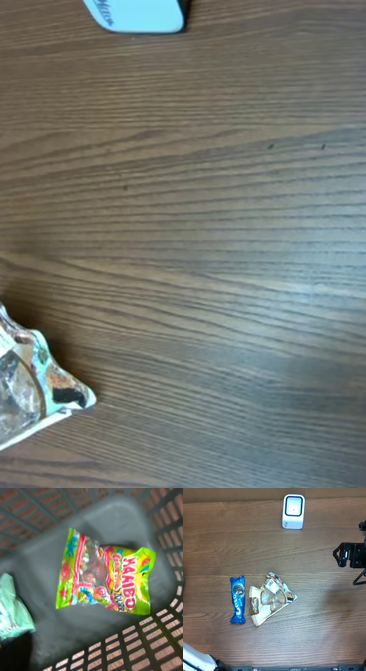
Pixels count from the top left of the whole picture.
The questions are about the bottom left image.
How far are the gripper fingertips from the pale green packet at [3, 607]? 265 millimetres
